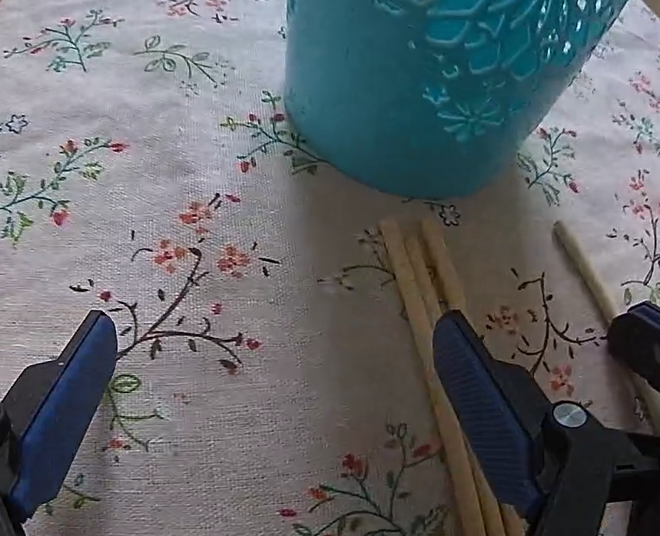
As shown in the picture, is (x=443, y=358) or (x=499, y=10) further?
(x=443, y=358)

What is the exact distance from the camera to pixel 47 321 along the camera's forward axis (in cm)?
11.8

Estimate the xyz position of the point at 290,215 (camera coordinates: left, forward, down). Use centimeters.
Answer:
(1.3, 15.2, -1.7)

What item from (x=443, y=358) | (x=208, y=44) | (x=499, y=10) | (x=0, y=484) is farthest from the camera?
(x=208, y=44)

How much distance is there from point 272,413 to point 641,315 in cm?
12.5

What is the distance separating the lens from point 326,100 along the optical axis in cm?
14.4

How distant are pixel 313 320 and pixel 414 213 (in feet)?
0.178

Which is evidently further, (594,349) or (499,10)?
(594,349)

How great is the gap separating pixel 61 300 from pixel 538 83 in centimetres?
15.0

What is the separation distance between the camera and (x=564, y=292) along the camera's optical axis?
6.18 inches

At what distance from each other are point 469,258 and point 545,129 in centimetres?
8.9

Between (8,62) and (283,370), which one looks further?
(8,62)

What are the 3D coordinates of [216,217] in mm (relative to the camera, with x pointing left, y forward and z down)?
(36, 145, -16)

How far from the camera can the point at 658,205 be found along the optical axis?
0.189m

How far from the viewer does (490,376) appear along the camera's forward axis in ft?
0.306

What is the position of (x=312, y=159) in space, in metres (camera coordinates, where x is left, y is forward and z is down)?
(0.006, 0.165, -0.039)

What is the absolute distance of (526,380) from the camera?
0.092 m

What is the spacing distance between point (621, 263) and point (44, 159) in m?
0.226

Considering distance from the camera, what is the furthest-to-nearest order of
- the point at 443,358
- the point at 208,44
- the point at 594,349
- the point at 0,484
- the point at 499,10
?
the point at 208,44 > the point at 594,349 > the point at 443,358 > the point at 499,10 > the point at 0,484

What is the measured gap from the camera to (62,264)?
0.417 ft

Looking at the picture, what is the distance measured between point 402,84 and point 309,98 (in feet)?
0.139

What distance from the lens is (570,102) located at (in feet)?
0.695

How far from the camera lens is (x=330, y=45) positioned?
12.4 cm
